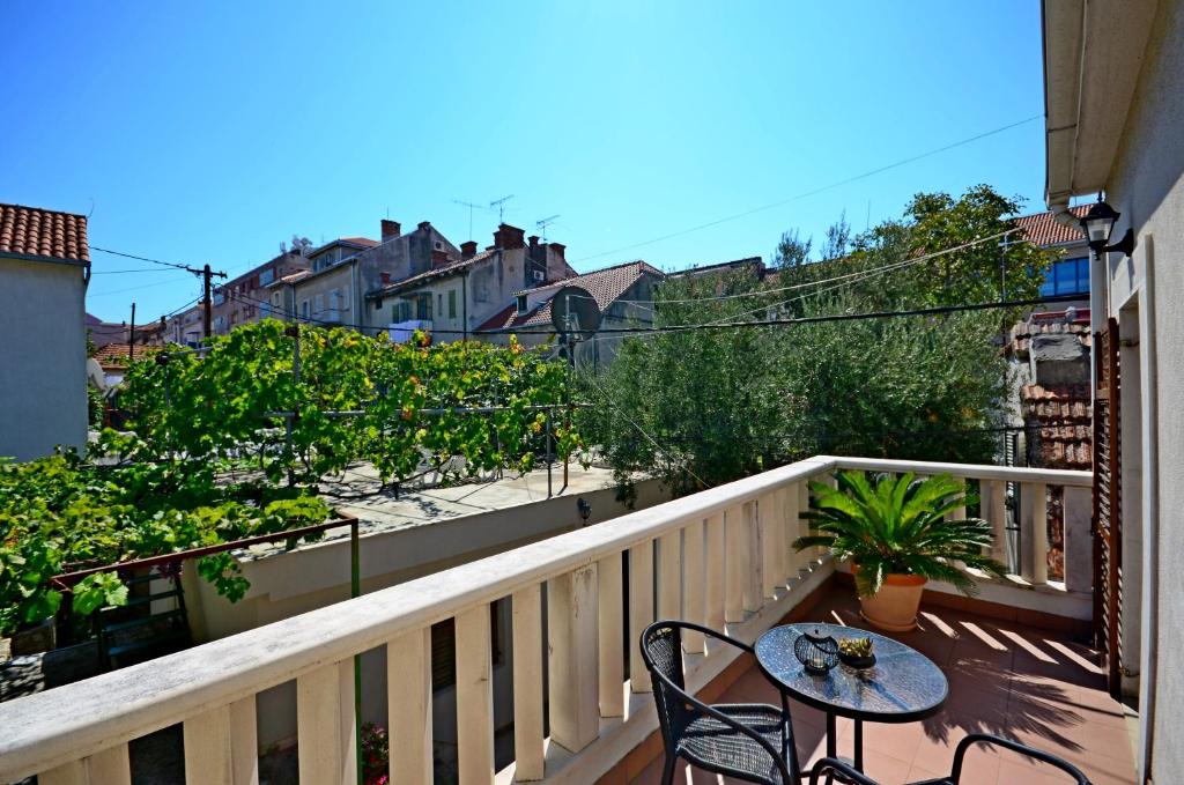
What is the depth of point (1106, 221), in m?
2.596
